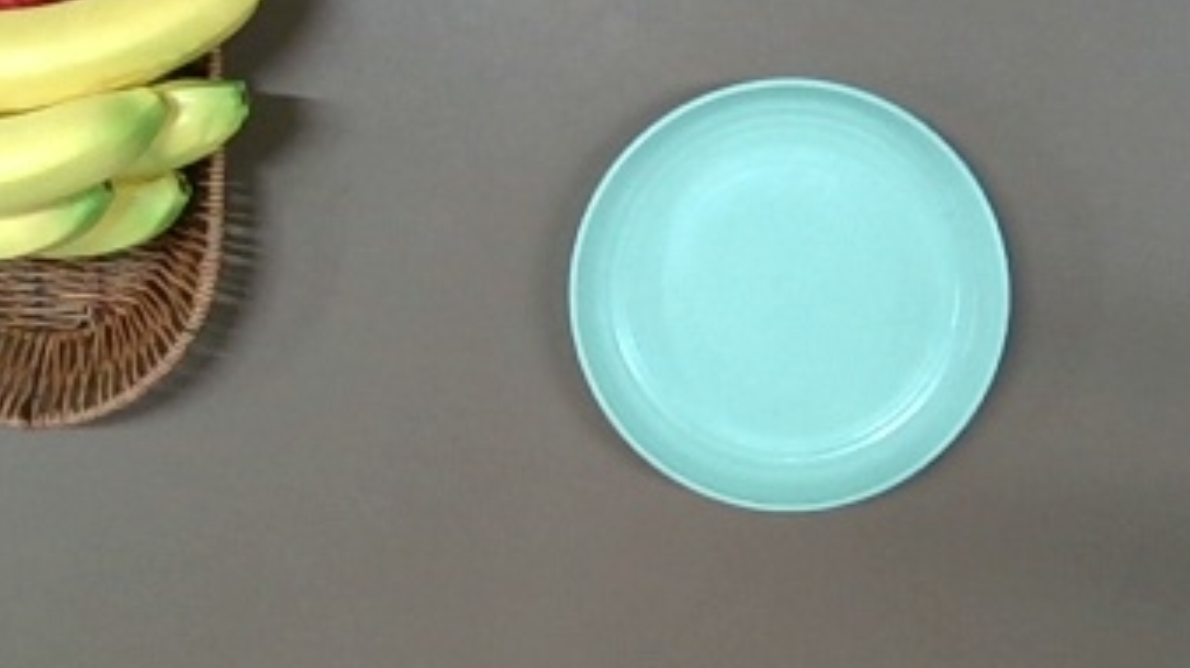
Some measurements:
Which of the image's two halves, right or left, should you print if you want the part of the brown wicker basket at pixel (33, 344) in the print?
Left.

Is the strip of image to the left of the mint-green plate at pixel (785, 250) wider than the strip to its right?
Yes.

Of the left or right border of the picture, which does the mint-green plate at pixel (785, 250) sit away from?
Left.

